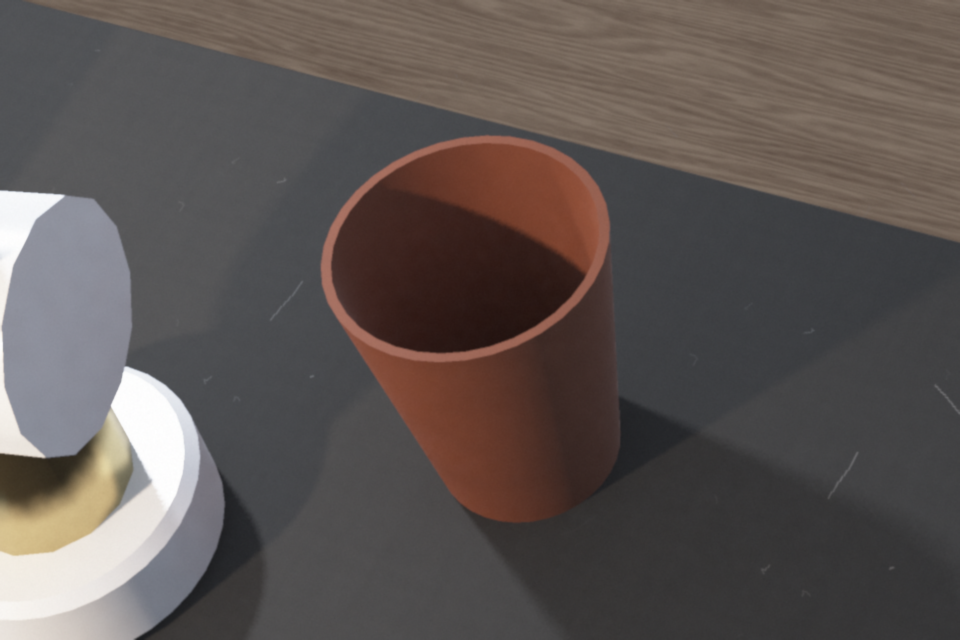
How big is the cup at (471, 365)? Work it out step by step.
True span ≈ 12.1 cm
Endpoints: (459, 138), (479, 514)
Apparent span = sqrt((479 - 459)^2 + (514 - 138)^2) = 377 px
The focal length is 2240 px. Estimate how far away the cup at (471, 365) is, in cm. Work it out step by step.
Distance from the camera = focal length * true span / apparent span = 2240 * 12.1 / 377 = 71.9 cm
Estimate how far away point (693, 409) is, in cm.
72.6
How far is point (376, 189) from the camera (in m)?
0.677
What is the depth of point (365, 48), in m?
2.217
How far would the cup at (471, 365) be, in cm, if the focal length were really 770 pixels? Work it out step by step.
Distance from the camera = focal length * true span / apparent span = 770 * 12.1 / 377 = 24.7 cm
